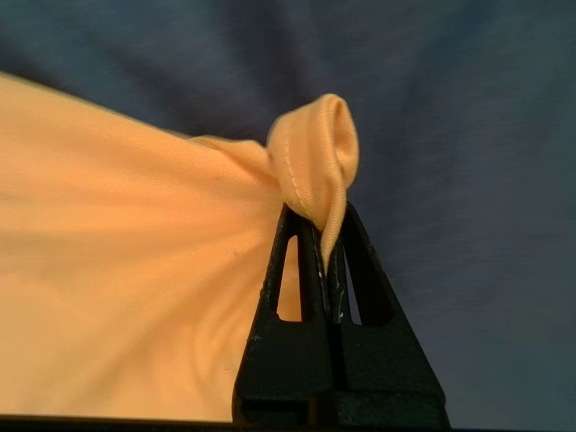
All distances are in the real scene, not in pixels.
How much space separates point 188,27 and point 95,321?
0.12 meters

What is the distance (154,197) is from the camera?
138mm

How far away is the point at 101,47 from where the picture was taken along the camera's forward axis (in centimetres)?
15.7

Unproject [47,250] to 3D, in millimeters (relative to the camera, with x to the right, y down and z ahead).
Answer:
(-90, 13, 145)

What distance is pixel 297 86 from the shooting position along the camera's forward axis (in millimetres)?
148

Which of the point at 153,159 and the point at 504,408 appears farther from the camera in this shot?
the point at 504,408

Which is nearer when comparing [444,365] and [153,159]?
[153,159]

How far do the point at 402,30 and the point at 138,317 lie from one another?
14.4 cm

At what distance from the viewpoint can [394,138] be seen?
0.489 feet

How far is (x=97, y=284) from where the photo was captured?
0.480ft

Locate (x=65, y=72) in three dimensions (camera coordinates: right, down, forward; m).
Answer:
(-0.093, -0.060, 0.162)

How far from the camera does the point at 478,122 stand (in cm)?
14.7

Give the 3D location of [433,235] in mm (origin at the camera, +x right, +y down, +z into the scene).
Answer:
(59, 8, 158)

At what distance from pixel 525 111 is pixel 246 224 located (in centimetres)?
11.1

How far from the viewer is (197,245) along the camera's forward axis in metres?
0.14

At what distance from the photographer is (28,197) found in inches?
5.58

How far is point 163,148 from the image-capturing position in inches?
5.27

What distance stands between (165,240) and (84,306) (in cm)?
4.3

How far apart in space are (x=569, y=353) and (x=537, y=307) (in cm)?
2.7
